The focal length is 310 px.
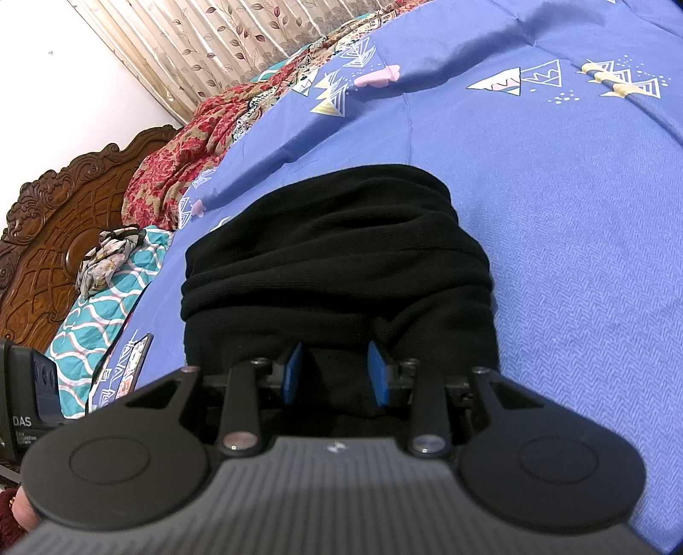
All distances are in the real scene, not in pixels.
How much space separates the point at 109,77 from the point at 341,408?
1.806m

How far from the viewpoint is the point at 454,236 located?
0.139 metres

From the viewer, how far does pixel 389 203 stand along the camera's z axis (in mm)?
164

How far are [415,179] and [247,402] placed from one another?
14.9cm

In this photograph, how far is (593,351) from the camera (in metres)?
0.104

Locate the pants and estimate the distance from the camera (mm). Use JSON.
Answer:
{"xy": [337, 255], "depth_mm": 142}

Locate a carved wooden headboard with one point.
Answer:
(51, 222)

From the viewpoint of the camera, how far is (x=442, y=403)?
0.068m

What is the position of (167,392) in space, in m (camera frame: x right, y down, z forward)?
(-0.046, 0.034, 0.073)

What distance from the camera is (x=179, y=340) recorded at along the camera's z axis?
385mm

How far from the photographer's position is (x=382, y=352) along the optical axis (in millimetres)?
109

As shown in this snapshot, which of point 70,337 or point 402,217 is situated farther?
point 70,337

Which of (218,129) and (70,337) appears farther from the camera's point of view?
(218,129)

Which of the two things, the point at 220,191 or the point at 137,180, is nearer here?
the point at 220,191

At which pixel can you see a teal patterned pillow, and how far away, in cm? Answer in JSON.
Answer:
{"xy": [102, 299], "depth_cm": 65.7}

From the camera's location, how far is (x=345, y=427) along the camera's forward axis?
0.355ft

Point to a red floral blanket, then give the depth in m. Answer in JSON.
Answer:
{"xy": [192, 149], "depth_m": 0.908}

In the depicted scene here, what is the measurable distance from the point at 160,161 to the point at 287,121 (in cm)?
61.8

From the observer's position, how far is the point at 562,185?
0.171 metres

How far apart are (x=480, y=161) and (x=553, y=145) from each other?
0.232 feet

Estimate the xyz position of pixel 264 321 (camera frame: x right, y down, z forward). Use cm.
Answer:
(-3.1, 2.2, 13.3)
